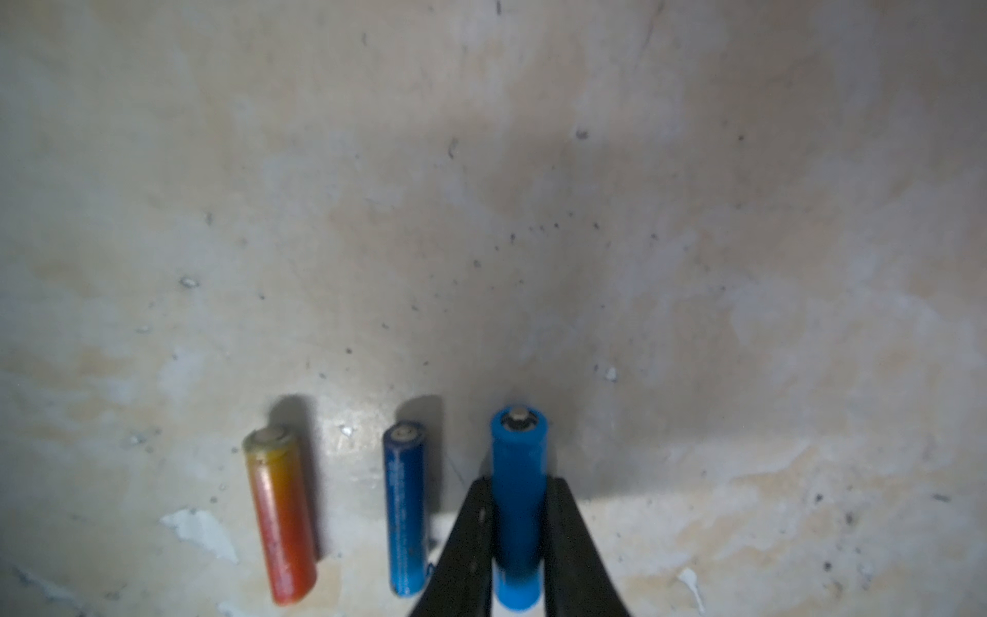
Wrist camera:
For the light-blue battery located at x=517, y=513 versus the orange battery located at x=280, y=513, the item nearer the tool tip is the light-blue battery.
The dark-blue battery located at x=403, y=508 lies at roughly 83 millimetres from the camera.
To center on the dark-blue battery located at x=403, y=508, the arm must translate left.
